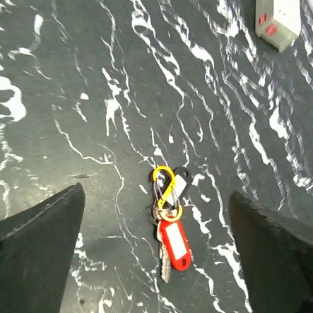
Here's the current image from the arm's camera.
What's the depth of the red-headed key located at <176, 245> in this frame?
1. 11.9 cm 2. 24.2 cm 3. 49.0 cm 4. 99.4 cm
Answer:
2
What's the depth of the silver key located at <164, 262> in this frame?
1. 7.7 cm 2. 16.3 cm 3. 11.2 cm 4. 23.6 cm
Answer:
4
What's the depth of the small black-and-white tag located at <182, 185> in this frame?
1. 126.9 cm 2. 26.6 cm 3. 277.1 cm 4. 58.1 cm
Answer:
2
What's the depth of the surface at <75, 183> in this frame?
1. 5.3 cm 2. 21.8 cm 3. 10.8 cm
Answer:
2
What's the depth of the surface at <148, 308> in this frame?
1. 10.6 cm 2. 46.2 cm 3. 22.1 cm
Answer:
3
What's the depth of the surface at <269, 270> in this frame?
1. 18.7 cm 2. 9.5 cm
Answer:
2
